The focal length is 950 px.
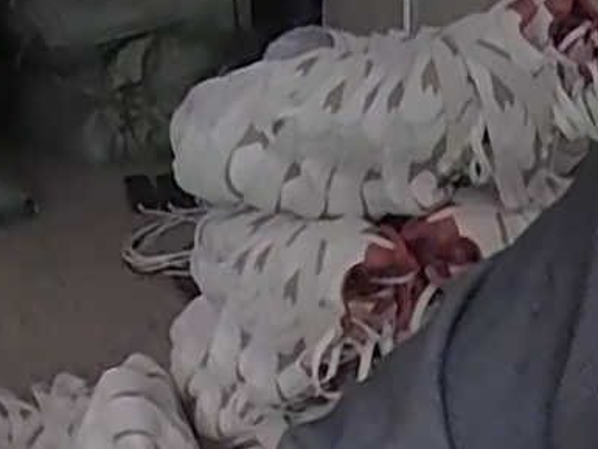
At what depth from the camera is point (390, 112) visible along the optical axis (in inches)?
29.74

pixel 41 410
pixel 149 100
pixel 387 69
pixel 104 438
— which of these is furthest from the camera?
pixel 149 100

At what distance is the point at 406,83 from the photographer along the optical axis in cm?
74.5

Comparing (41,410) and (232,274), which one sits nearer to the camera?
(232,274)

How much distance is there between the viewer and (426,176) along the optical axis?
2.580 ft

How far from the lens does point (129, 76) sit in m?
1.062

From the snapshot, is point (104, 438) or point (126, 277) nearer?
point (104, 438)

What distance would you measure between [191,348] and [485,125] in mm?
408

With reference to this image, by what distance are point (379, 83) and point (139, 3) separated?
28.9 cm

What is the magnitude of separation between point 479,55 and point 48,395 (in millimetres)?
590

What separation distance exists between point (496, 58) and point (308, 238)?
0.721 ft

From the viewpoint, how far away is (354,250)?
796 mm

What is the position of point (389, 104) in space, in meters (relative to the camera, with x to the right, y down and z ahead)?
(0.072, -0.095, 0.754)

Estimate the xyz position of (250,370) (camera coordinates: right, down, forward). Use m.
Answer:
(-0.044, 0.133, 0.864)

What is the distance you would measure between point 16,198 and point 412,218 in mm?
570

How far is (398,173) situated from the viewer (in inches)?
30.98

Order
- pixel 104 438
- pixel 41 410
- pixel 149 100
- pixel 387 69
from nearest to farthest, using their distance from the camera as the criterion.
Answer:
pixel 387 69
pixel 104 438
pixel 41 410
pixel 149 100

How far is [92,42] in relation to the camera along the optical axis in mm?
935

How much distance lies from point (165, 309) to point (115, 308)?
7.7 cm

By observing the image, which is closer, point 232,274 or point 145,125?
point 232,274

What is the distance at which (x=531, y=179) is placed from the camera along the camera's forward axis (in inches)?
31.57

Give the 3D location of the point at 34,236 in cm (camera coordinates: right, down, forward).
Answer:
(-34.6, 1.7, 127.2)

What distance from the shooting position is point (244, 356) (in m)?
0.862
